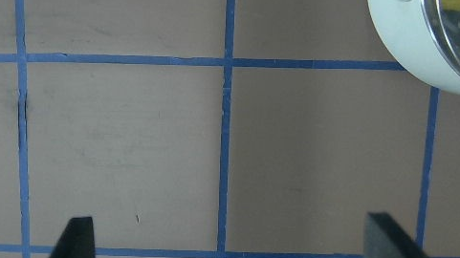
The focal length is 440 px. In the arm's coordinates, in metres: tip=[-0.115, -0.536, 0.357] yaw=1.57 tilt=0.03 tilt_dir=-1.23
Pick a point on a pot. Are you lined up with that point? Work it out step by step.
Pot: at (399, 16)
Going straight down, the gripper lands at: (209, 80)
Gap right in the picture ≈ 0.175 m
Gap up in the picture ≈ 0.073 m
Picture right, in the arm's axes = (cos(yaw), sin(yaw)) = (cos(1.57), sin(1.57)) = (0.001, 1.000)
Picture up, in the arm's axes = (-sin(yaw), cos(yaw)) = (-1.000, 0.001)
Move = gap right × picture right + gap up × picture up = 0.175 × (0.001, 1.000) + 0.073 × (-1.000, 0.001) = (-0.073, 0.175) m
Goal = tip + move = (-0.115, -0.536) + (-0.073, 0.175) = (-0.188, -0.361) m
Length of the move = √((-0.073)² + 0.175²) = 0.190 m
Lined up (within 0.02 m)? 0.190 ≥ 0.02, so no
